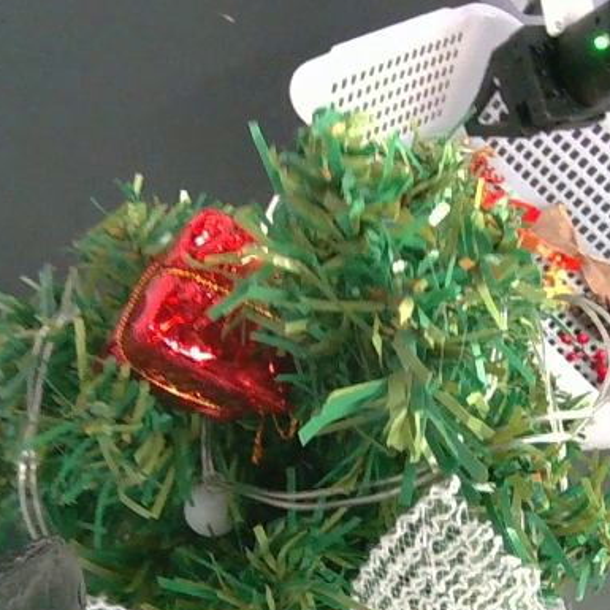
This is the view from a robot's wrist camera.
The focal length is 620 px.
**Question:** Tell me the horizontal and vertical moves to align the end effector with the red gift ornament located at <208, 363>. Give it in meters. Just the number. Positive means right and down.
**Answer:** (-0.034, -0.017)

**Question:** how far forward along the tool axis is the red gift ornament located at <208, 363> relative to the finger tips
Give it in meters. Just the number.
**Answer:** 0.039

